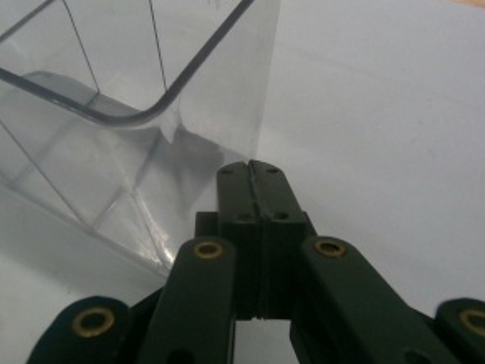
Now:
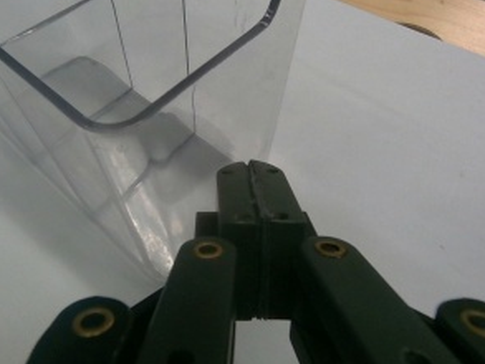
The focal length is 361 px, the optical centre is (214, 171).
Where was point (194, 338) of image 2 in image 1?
on the gripper
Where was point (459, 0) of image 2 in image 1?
out of view
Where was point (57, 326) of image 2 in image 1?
on the gripper
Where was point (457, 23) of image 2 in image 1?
out of view
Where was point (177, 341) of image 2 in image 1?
on the gripper
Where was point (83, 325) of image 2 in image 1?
on the gripper
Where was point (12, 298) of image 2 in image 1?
out of view
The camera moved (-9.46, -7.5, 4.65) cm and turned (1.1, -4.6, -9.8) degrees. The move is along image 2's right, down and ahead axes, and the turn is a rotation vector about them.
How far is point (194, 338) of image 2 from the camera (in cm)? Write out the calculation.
Same point in image 1: it moves with the camera, so can't triangulate
Depth by eye ≈ 5.0 cm
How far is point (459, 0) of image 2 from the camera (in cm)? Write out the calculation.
Same point in image 1: out of view, so can't triangulate
Depth by eye ≈ 26.4 cm
